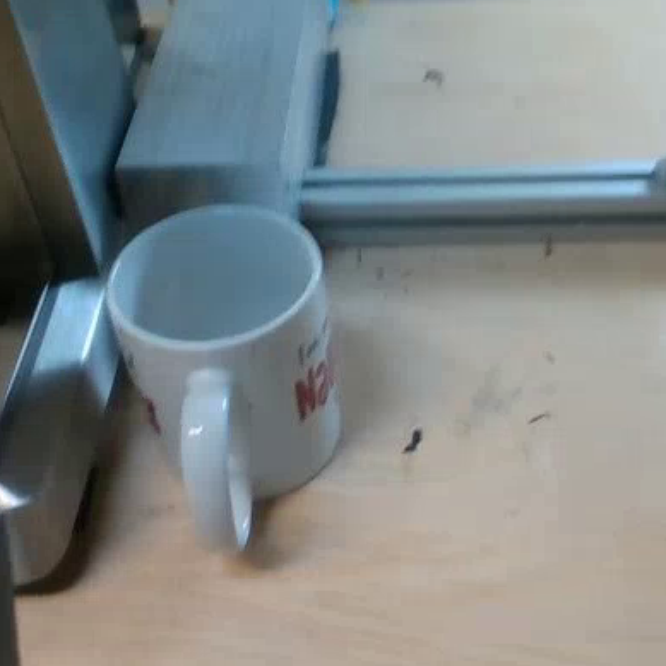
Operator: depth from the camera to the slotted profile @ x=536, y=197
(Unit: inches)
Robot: roughly 20.5 inches
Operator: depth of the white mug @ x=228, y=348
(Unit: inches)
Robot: roughly 14.4 inches
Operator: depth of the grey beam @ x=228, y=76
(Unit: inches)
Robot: roughly 20.7 inches
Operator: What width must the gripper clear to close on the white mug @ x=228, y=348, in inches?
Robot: roughly 2.9 inches
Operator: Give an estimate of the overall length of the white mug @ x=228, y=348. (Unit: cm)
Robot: roughly 12.0 centimeters
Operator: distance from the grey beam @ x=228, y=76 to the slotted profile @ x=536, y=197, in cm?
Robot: roughly 16.6 centimeters
